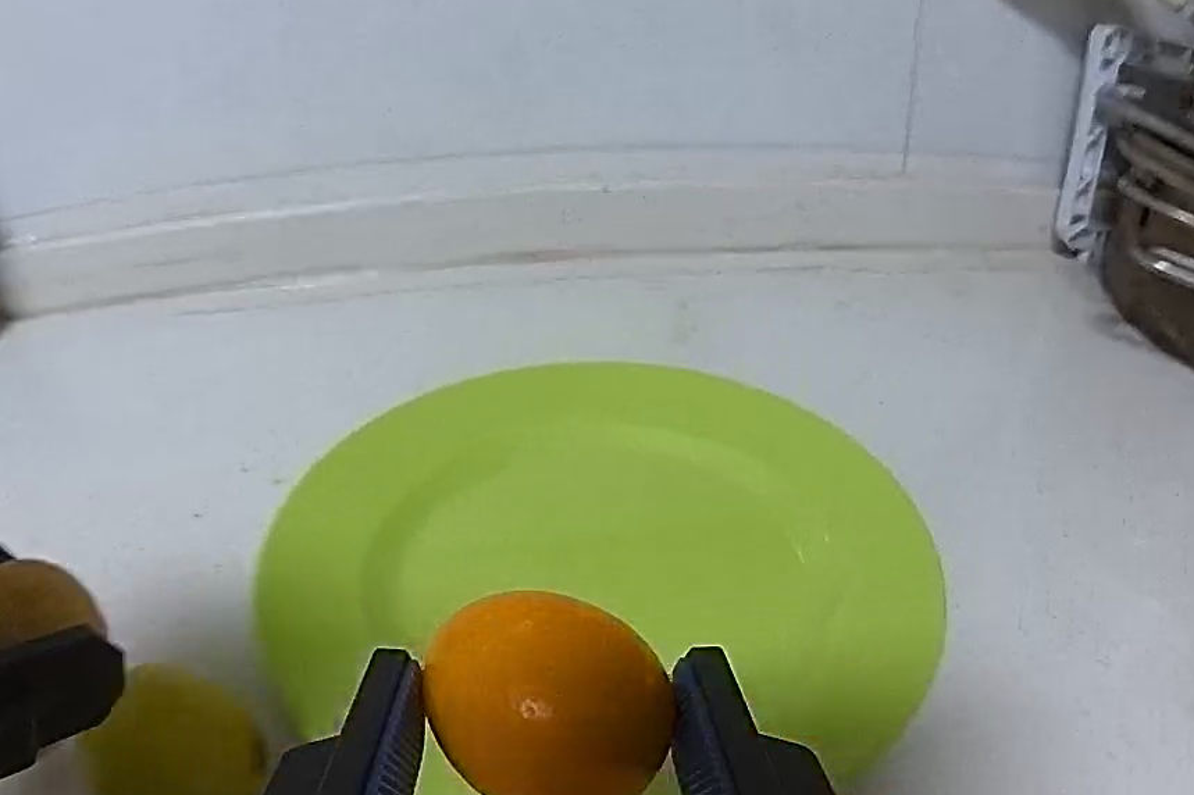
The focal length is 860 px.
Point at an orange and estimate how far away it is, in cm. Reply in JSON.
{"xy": [545, 698], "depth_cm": 10.7}
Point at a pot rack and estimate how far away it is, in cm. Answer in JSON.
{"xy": [1132, 77], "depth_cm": 42.0}
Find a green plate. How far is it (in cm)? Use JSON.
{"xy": [691, 503], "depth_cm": 30.8}
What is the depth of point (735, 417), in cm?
33.2
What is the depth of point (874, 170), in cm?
49.7
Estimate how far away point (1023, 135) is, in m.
0.487
